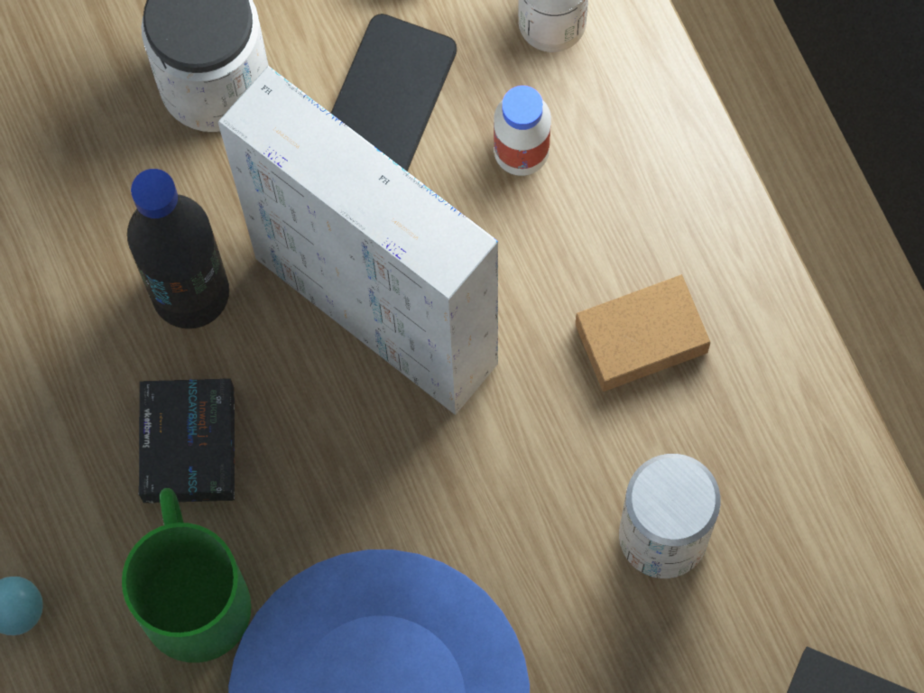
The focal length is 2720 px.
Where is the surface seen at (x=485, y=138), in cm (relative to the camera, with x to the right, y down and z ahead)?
(1.8, -16.0, 209.7)

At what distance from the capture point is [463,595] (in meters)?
1.982

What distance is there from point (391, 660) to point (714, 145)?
469 mm

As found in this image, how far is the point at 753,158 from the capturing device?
275.5cm

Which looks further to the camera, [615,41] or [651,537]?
[615,41]

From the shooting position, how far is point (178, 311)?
79.32 inches

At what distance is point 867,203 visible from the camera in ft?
8.991

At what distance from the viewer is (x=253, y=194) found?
189.6 centimetres

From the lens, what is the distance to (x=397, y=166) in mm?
1781

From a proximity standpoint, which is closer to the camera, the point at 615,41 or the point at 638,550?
the point at 638,550

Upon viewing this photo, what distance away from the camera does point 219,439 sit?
2003 mm

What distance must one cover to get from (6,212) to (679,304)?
52.0cm

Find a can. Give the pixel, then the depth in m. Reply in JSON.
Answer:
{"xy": [669, 515], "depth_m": 1.887}

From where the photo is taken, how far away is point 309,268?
6.450ft

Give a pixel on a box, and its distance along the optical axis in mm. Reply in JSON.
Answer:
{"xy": [187, 439], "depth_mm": 2003}

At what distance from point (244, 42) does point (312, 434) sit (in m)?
0.295

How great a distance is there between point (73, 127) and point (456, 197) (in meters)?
0.302

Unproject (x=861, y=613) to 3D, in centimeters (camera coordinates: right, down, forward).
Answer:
(29.2, 19.5, 199.0)
